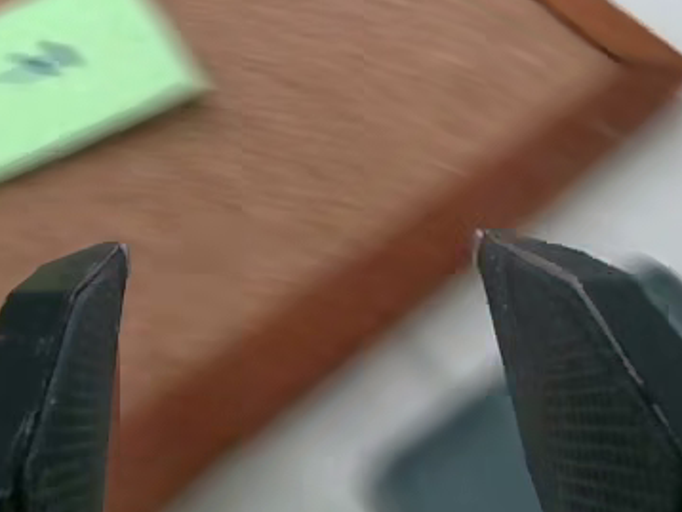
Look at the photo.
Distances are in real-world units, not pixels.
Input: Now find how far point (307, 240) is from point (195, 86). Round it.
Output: ~5 centimeters
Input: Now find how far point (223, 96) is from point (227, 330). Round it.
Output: ~6 centimeters
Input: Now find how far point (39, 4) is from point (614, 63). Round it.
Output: ~16 centimeters
